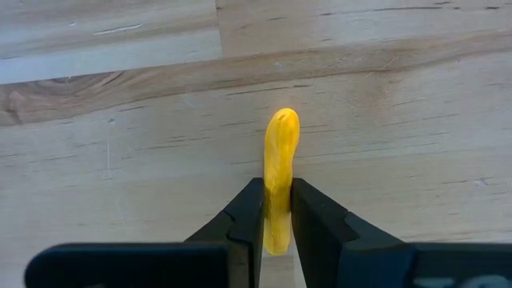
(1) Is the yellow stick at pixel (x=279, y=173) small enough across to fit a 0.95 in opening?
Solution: yes
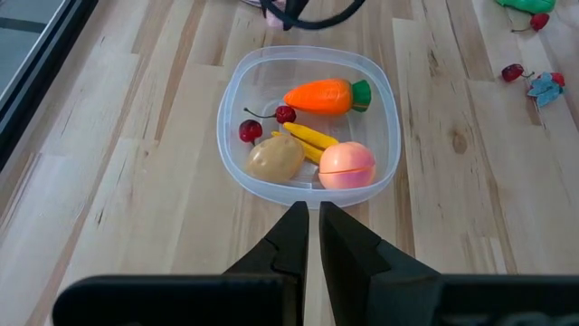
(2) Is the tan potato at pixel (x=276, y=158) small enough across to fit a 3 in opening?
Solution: yes
